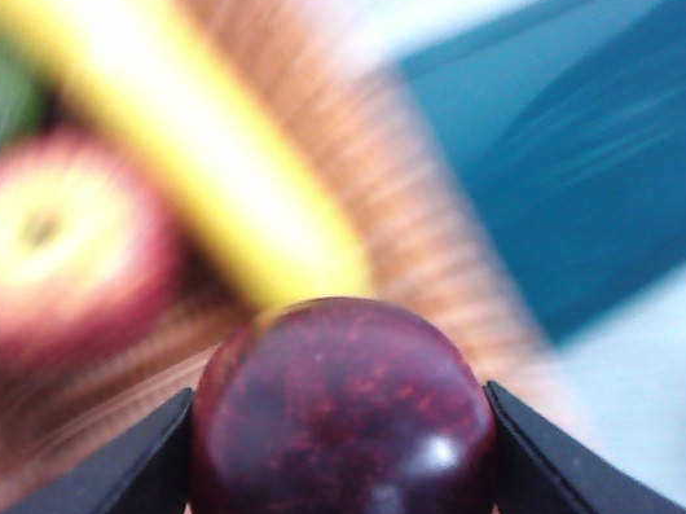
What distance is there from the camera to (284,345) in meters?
0.11

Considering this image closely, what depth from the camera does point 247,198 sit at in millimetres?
209

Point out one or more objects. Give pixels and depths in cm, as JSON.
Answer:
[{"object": "plum", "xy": [342, 435], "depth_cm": 9.9}]

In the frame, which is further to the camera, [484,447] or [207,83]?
[207,83]

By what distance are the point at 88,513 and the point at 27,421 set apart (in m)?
0.16

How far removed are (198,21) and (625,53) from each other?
219 millimetres

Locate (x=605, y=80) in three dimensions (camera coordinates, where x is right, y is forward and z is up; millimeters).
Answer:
(135, 306, 91)

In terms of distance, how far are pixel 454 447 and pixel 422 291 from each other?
113 millimetres

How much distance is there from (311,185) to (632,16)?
0.22m

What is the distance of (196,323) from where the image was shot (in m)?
0.23

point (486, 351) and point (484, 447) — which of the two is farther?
point (486, 351)

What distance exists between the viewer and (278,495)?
0.10 metres

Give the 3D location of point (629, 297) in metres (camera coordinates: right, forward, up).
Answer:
(0.133, 0.273, -0.019)

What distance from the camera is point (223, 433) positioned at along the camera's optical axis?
0.10m

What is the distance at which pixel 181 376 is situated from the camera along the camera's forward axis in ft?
0.74

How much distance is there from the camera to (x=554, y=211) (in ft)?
0.92

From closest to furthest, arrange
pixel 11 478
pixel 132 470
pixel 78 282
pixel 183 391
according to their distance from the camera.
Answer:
pixel 132 470, pixel 183 391, pixel 78 282, pixel 11 478

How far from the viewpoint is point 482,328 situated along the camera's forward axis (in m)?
0.20
